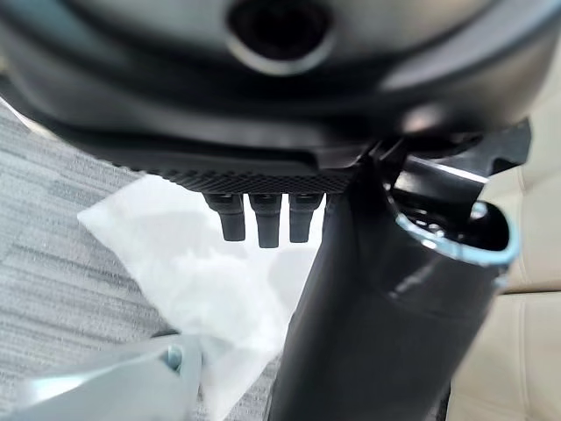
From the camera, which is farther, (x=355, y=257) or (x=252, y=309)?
(x=252, y=309)

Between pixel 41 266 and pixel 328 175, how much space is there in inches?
25.81

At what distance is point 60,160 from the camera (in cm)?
53.4

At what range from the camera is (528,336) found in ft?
1.401

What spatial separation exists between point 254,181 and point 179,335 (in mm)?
500

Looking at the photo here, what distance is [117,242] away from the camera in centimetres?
53.1

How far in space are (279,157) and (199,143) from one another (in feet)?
0.061

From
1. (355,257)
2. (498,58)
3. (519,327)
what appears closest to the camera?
(498,58)

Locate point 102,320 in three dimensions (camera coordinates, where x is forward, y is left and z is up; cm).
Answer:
(51.0, 36.7, -19.1)

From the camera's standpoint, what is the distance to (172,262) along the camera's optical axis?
536mm

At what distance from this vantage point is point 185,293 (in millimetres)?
529

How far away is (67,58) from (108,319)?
0.605 metres

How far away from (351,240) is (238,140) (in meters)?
0.036

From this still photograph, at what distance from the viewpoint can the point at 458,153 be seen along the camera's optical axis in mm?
62

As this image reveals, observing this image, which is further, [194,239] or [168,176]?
[194,239]

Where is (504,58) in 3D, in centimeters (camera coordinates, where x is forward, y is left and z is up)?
(4.6, -3.6, 2.8)

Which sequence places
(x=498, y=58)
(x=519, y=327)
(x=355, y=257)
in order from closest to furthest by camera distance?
(x=498, y=58)
(x=355, y=257)
(x=519, y=327)

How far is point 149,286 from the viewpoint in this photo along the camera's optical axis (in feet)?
1.726

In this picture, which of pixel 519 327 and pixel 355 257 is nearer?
pixel 355 257

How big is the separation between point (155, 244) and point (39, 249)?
210mm

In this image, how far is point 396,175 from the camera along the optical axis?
62 millimetres

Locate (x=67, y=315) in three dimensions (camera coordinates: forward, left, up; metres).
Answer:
(0.500, 0.427, -0.178)

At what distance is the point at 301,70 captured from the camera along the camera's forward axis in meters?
0.048
